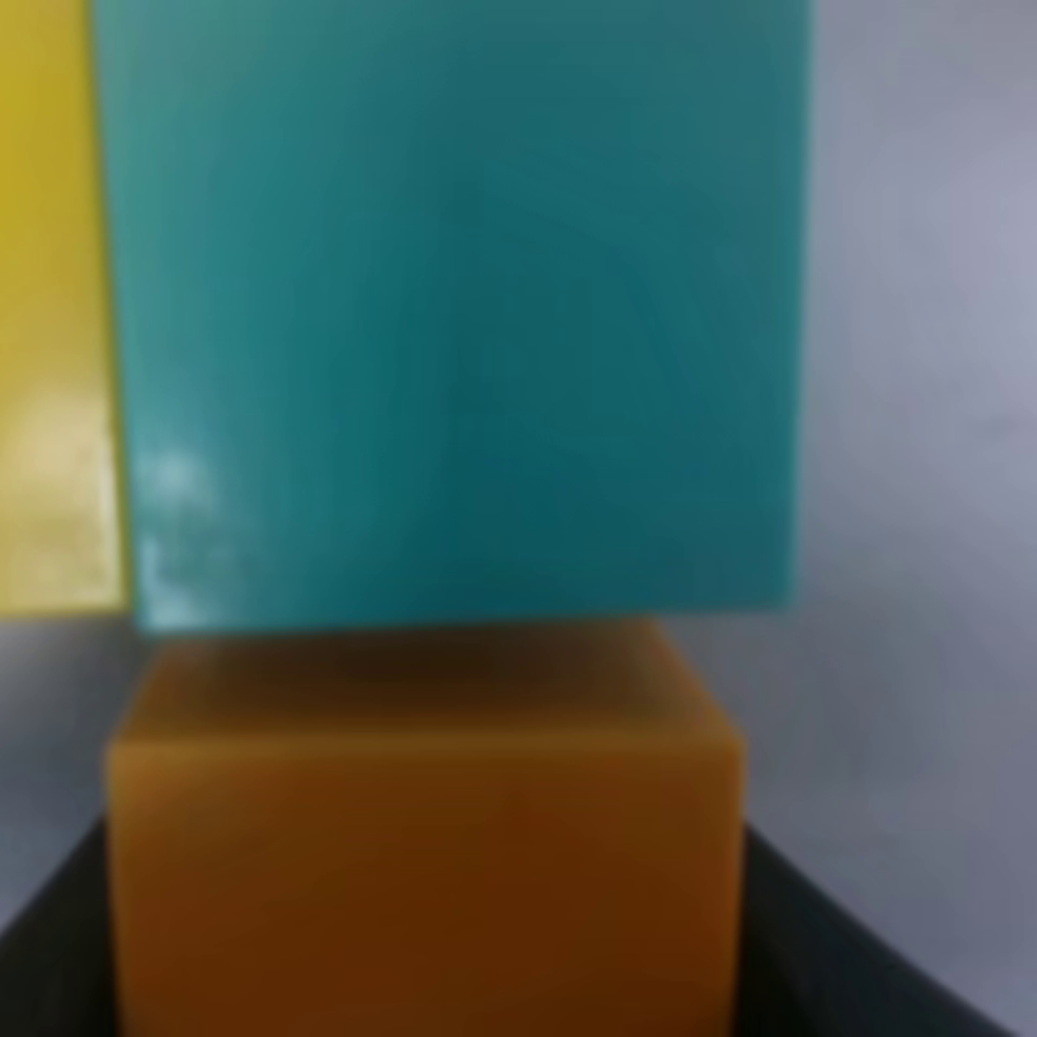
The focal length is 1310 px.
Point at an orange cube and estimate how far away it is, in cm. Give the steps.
Pixel: (422, 832)
Opposite edges: (109, 828), (744, 828)
Apparent size = 744 - 109 = 635 px
True size ~ 4.1 cm
Distance from the camera = focal length * true size / apparent size = 1310 * 4.1 / 635 = 8.5 cm
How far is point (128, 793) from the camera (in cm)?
8.6
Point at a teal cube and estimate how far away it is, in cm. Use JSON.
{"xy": [454, 301], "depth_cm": 7.4}
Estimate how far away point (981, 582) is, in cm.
12.0
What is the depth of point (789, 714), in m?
0.122
